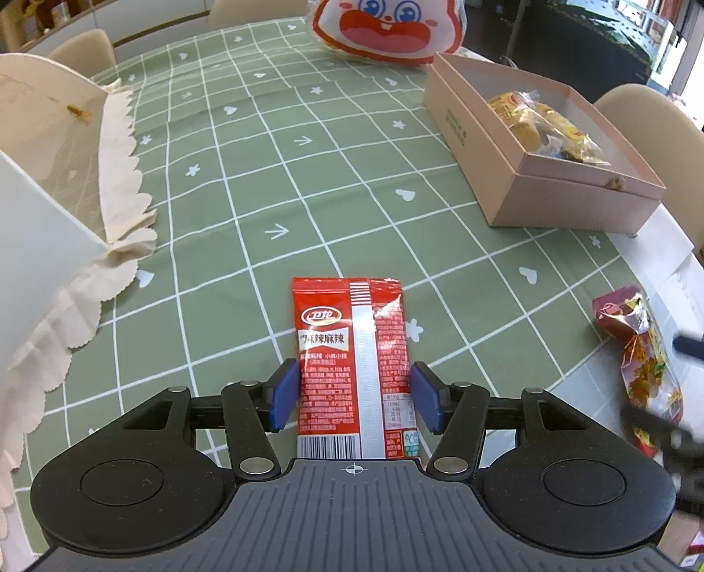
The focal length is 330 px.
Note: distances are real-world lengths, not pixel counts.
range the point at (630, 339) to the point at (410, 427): 164 mm.
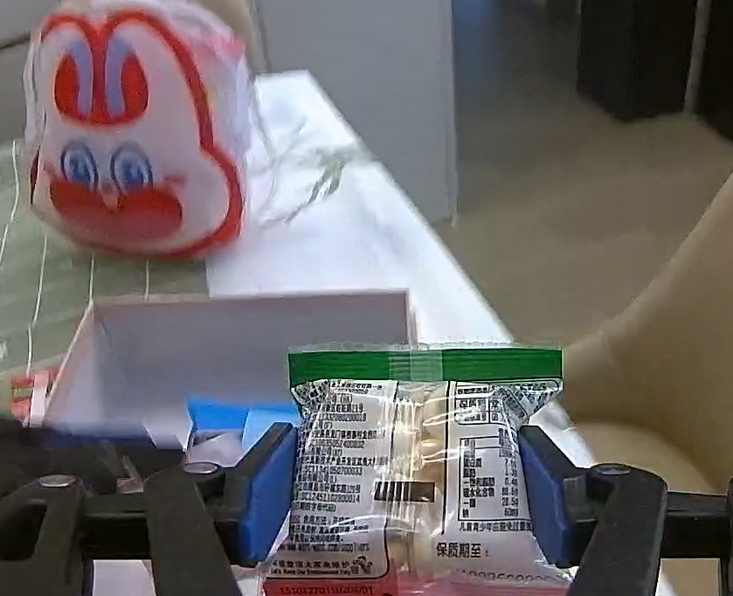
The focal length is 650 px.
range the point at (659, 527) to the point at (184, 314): 328 mm.
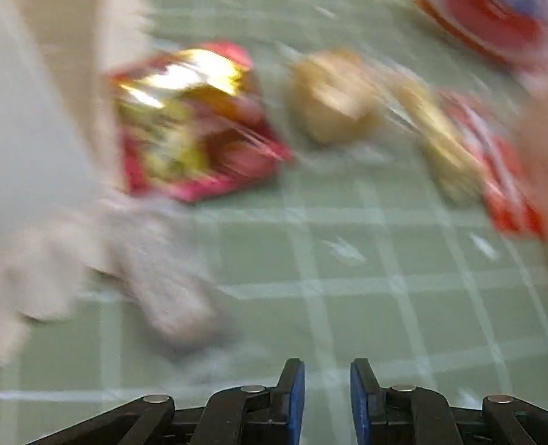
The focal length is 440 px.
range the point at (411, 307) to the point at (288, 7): 324 mm.
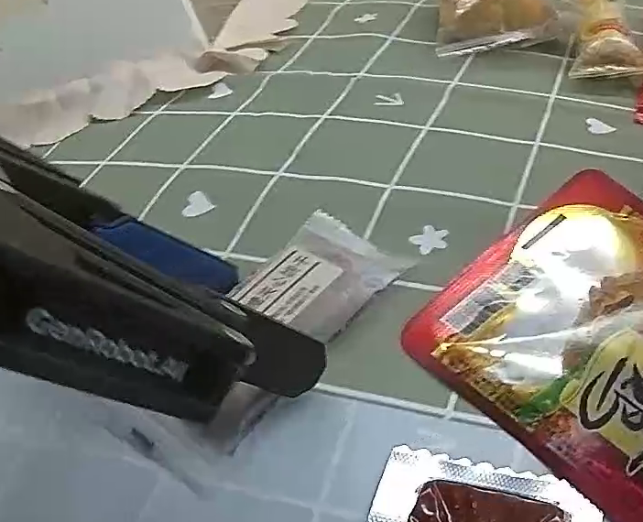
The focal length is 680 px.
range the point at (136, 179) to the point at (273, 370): 163 mm.
